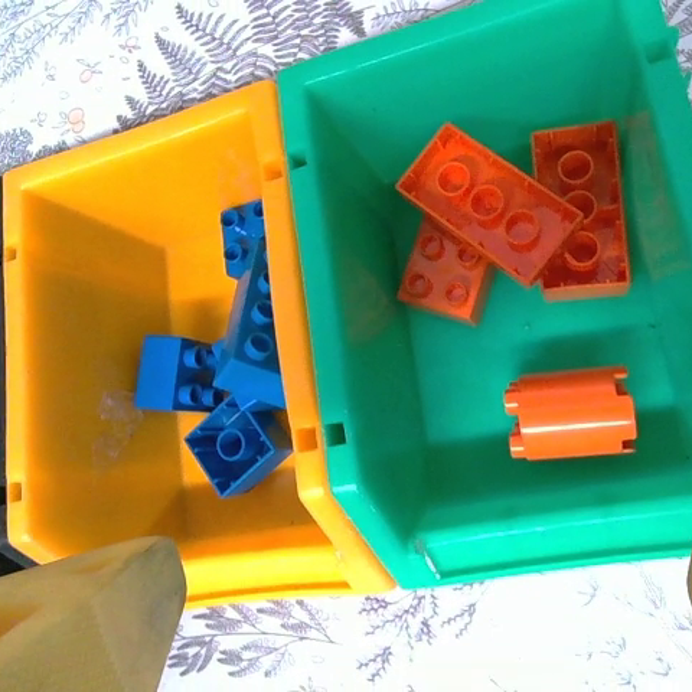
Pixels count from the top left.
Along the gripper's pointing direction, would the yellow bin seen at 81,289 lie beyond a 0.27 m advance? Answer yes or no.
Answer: no
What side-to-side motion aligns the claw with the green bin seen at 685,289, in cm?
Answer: 7 cm right
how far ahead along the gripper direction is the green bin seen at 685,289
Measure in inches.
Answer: 3 in
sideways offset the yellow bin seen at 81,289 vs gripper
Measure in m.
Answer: 0.14 m left
